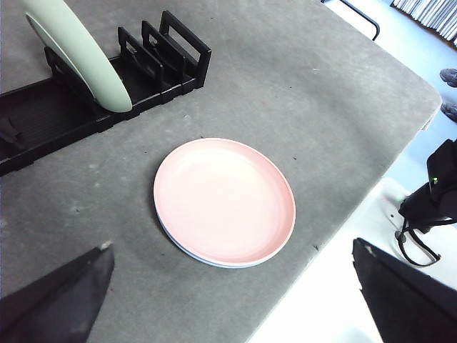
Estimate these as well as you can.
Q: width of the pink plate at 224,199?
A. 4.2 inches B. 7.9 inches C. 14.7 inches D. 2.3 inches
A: B.
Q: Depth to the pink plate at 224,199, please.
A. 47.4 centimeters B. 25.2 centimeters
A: A.
